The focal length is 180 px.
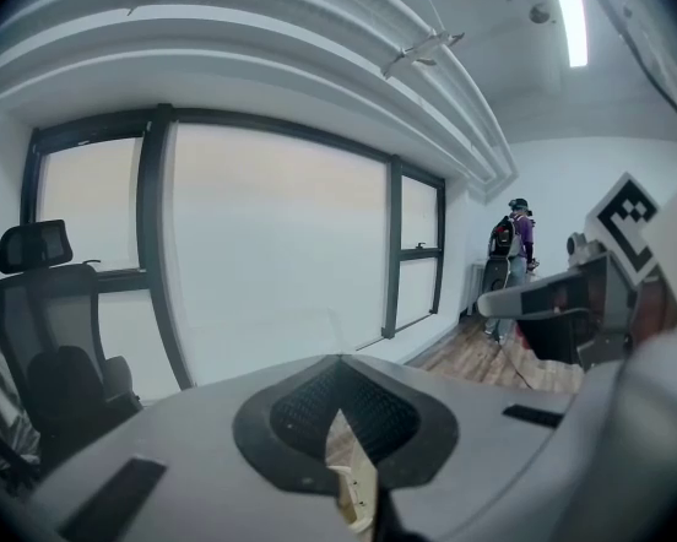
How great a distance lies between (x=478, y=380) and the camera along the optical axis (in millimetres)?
1164

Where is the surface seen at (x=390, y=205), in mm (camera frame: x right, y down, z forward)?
(461, -576, 1542)

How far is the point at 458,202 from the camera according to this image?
6.141ft

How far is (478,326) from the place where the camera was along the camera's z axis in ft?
6.52

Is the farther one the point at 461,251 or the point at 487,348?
the point at 461,251

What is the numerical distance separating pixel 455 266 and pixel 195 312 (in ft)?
8.22

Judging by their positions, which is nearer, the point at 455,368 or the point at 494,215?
the point at 455,368

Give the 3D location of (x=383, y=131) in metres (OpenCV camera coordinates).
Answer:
(0.312, -0.954, 1.066)

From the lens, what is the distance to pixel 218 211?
2.928ft

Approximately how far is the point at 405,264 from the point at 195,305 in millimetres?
1769

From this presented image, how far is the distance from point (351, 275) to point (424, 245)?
1.04 meters

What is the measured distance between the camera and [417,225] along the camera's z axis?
182.3cm

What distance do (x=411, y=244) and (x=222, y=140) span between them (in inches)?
70.78

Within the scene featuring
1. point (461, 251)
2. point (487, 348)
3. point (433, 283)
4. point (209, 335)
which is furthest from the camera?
point (433, 283)

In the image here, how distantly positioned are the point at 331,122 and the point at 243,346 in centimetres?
154.1

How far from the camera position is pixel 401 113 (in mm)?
1067

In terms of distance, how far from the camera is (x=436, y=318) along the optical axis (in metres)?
2.14

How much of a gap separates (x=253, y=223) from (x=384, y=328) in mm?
1471

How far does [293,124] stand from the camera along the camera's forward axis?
96.1 centimetres

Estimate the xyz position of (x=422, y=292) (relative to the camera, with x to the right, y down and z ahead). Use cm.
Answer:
(99.4, 26.0, 208.9)

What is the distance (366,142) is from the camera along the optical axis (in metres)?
1.24

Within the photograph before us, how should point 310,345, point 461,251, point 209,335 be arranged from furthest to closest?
point 461,251
point 310,345
point 209,335

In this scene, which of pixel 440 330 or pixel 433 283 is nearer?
pixel 440 330
